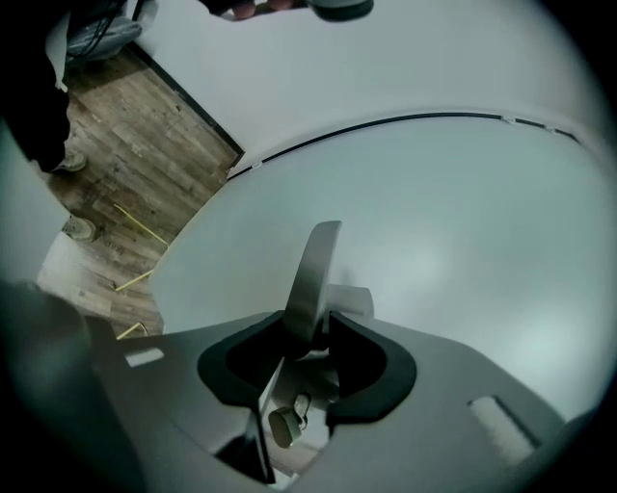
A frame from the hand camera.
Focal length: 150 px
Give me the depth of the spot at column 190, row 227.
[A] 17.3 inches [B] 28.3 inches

B

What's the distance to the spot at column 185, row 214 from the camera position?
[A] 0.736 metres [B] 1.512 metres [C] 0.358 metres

A

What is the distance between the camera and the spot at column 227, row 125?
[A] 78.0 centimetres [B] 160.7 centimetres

A

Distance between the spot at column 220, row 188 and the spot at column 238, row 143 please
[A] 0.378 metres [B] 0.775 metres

A

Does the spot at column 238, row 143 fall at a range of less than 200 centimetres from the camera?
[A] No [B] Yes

B

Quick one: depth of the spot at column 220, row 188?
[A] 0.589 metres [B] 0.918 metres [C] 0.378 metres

B

